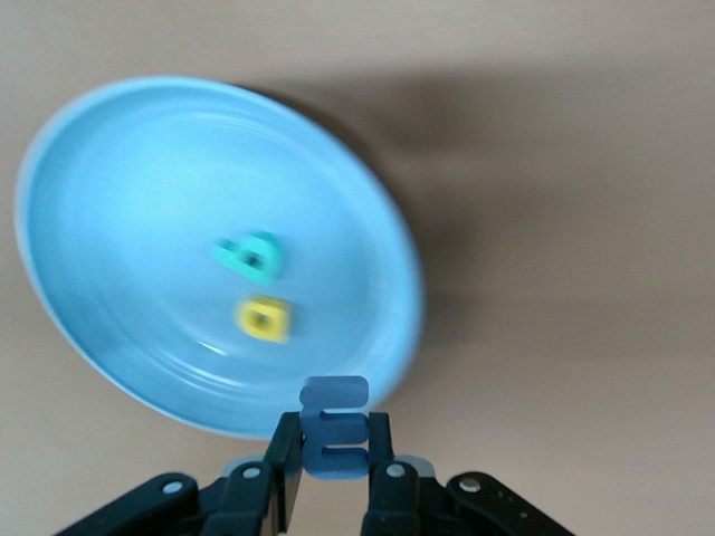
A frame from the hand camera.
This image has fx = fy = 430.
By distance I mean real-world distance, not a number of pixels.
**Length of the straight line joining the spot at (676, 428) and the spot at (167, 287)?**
29.5 cm

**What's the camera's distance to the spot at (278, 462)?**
12.4 cm

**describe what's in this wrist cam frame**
A black gripper holds a blue E-shaped piece near a light-blue plate with a teal and a yellow letter-like piece on it, all over a plain beige surface.

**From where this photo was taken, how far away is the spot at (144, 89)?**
16.9 cm

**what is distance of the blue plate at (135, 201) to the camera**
21.4 cm

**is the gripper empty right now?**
No, it's holding something.

